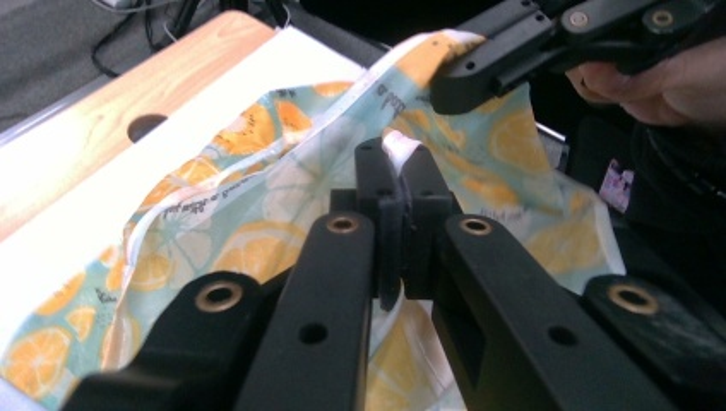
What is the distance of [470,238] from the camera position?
7.5 cm

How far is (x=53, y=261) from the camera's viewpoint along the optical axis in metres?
0.302

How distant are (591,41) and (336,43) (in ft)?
4.989

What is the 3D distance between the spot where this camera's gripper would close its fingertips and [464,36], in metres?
0.084

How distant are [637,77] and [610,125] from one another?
3.278 ft

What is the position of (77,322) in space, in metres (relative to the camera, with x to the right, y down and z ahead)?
(-0.219, 0.090, 0.283)

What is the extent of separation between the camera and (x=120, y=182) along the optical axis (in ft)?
1.154

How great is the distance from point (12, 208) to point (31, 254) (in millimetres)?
74

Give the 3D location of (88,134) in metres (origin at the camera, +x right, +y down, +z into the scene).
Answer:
(-0.294, -0.076, 0.394)

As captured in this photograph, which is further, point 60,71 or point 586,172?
point 60,71

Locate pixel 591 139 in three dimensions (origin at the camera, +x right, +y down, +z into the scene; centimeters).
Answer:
(58.9, -17.1, 95.2)

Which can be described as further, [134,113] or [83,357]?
[134,113]

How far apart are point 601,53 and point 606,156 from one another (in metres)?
0.928

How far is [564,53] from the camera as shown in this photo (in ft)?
0.491

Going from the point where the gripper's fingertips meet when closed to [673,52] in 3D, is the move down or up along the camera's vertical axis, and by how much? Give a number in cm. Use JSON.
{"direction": "up", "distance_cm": 5.6}

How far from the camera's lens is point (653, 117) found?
0.688 feet

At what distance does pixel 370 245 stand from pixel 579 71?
17.4cm

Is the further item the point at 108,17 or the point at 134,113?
the point at 108,17

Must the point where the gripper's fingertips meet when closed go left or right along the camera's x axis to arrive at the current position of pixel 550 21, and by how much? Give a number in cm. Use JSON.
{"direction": "right", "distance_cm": 7.0}

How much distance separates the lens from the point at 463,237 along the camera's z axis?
75 millimetres

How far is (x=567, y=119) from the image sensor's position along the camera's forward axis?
118.9 centimetres

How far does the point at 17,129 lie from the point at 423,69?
1315 millimetres

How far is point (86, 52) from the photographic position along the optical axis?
3.981 feet

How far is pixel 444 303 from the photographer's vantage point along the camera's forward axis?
84 millimetres

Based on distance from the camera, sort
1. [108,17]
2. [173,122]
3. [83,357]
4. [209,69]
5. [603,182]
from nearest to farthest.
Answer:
[83,357] → [173,122] → [209,69] → [603,182] → [108,17]

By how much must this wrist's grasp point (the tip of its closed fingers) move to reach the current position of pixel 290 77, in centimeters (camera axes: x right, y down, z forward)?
(-10.0, -16.2, 37.6)

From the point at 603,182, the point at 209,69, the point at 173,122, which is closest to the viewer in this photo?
the point at 173,122
